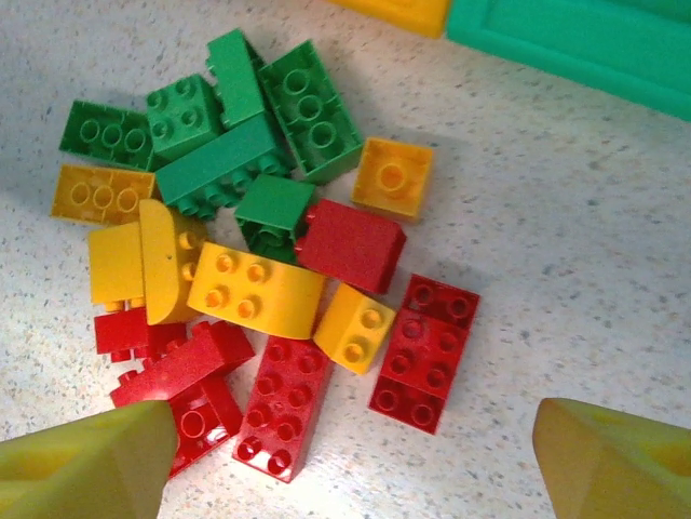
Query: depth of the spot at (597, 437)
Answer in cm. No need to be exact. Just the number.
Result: 7
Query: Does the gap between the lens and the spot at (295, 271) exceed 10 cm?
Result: yes
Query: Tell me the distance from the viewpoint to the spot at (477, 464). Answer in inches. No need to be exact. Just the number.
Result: 8
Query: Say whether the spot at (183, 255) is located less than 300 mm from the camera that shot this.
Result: yes
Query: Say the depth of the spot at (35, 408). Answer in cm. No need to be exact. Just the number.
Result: 25
